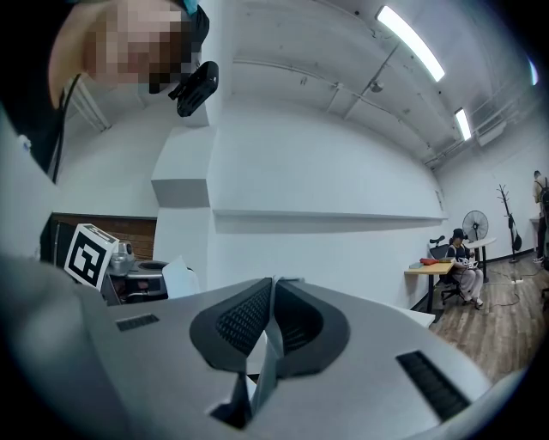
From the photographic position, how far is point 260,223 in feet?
3.376

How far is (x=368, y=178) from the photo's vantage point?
129.4 centimetres

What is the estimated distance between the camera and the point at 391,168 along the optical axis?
1.536 m

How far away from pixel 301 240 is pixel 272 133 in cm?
106.3

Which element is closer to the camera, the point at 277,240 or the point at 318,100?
the point at 277,240

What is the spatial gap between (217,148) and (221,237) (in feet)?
2.505

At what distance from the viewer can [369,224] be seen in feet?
4.245

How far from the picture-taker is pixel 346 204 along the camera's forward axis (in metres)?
1.096

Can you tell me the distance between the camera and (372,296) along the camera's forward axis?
1.087 metres

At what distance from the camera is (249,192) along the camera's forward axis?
93.1 cm

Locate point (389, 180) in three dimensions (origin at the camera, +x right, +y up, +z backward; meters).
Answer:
(1.539, 0.485, -1.408)

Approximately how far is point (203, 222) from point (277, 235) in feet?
1.834

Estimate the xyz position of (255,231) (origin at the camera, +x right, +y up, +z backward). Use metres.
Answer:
(-0.172, -0.121, -1.003)

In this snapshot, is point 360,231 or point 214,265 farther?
point 360,231

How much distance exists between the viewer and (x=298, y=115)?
1349 mm

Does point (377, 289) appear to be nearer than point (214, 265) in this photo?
No

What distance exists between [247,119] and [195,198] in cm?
102.5

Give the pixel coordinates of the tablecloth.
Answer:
(268, 362)
